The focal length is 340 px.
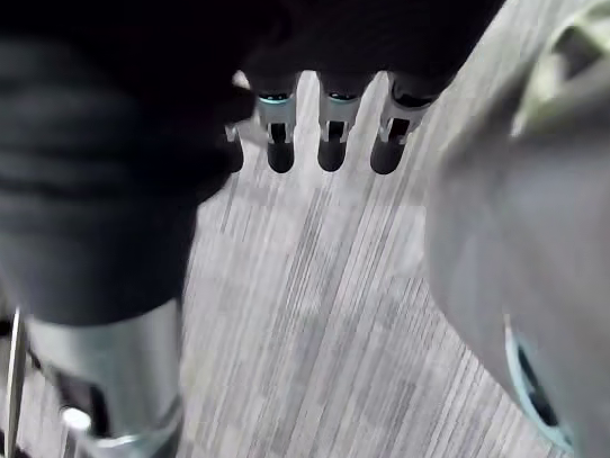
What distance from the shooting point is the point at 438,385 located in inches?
22.27

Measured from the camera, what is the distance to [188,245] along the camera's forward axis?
0.220 ft

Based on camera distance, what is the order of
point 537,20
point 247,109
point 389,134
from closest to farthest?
point 247,109 < point 389,134 < point 537,20

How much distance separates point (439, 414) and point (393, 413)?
7.2 cm

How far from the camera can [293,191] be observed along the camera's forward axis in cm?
62.2

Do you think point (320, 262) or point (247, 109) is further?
point (320, 262)

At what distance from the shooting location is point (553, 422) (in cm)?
21.1

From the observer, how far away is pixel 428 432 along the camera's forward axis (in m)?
0.57

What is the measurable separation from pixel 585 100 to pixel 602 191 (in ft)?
0.17

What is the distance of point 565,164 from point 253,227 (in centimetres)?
51.7

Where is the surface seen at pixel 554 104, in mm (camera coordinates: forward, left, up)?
(200, -137, 69)

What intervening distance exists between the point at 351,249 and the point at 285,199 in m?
0.15

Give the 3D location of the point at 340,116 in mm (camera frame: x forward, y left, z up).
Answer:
(146, -15, 47)

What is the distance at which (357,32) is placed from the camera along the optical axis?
70 mm

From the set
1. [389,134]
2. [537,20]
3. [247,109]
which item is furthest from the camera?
[537,20]

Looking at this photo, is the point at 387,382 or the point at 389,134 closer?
the point at 389,134

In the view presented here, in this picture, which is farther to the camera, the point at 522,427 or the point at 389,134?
the point at 522,427

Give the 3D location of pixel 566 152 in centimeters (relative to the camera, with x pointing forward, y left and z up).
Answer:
(18.3, -13.2, 3.9)

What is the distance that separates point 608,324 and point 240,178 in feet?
1.89

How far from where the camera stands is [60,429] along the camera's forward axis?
2.760 feet

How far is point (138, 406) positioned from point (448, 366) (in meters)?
0.59

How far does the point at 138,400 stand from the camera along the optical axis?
0.232ft

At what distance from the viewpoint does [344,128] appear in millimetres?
183
